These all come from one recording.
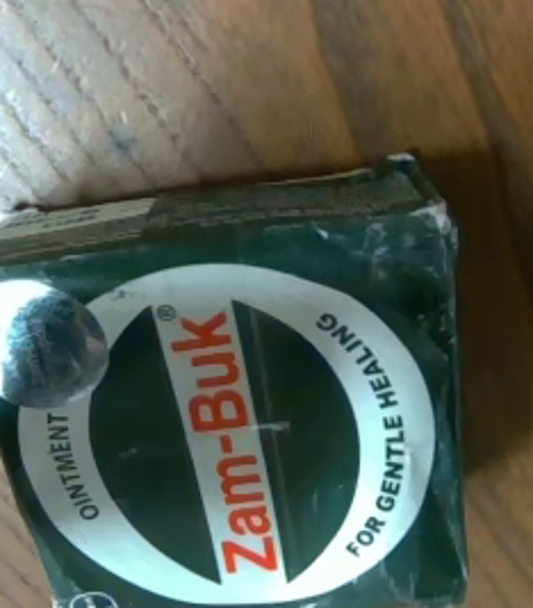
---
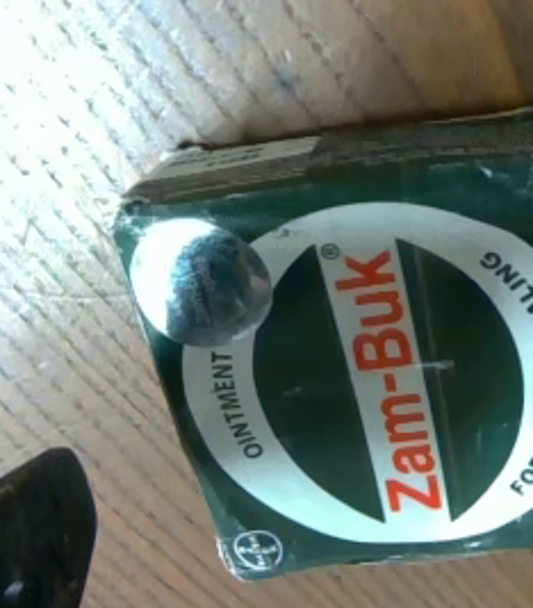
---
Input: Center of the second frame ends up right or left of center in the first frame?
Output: left
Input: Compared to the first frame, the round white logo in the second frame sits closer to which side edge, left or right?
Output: right
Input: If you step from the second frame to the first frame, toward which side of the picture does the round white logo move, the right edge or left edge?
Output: left edge
